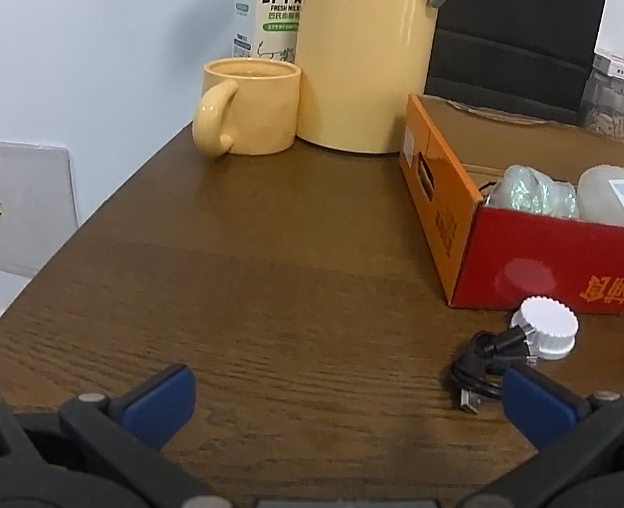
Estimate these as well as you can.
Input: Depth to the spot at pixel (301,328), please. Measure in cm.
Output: about 25.9 cm
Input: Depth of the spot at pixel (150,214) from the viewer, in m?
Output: about 0.346 m
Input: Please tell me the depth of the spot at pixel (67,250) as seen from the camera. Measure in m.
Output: about 0.299 m
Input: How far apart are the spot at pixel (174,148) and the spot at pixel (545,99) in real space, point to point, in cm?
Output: about 45.7 cm
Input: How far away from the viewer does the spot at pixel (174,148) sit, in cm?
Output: about 45.5 cm
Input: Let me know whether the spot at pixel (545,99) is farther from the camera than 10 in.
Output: yes
